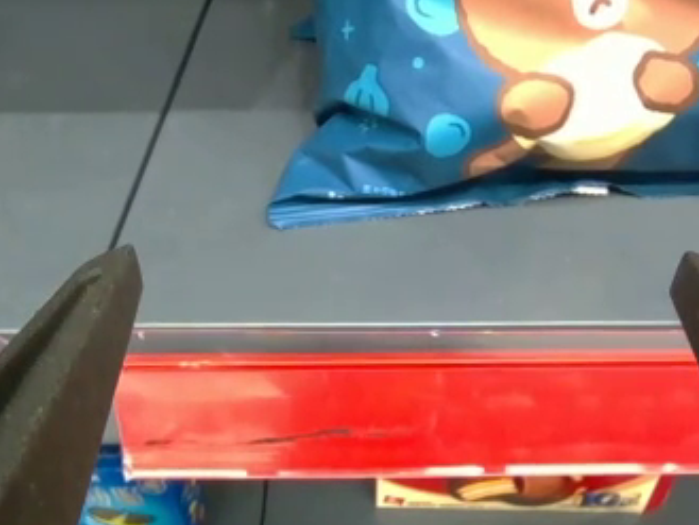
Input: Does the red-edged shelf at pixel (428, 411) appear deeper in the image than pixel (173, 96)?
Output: no
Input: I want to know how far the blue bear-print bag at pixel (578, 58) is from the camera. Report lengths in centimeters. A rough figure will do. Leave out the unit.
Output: 22
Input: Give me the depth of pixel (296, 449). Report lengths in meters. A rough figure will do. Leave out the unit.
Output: 0.21
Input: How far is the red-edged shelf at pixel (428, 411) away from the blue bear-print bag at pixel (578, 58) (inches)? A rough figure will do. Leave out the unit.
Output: 5
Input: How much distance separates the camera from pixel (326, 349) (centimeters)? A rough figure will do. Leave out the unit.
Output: 21
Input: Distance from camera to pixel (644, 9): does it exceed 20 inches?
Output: no
